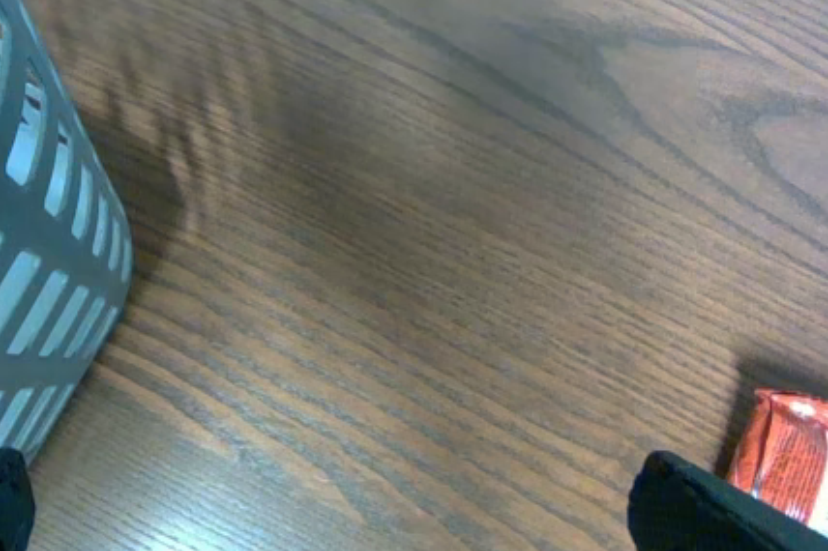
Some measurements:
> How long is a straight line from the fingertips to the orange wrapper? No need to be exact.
245 mm
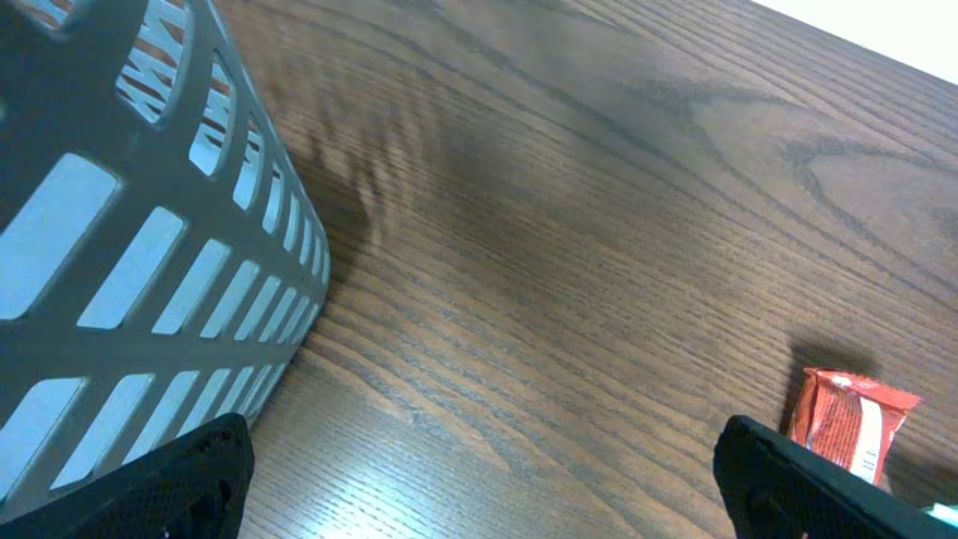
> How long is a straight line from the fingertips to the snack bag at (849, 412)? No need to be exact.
244 mm
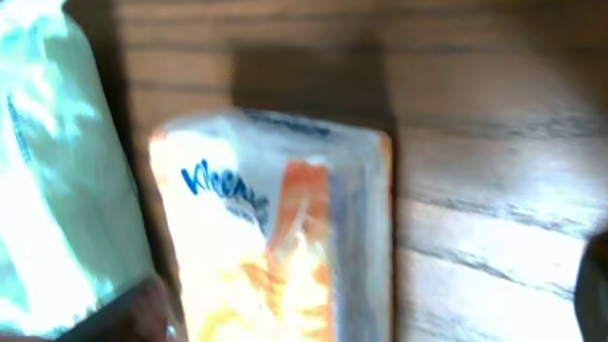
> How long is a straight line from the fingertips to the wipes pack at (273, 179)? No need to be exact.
30 mm
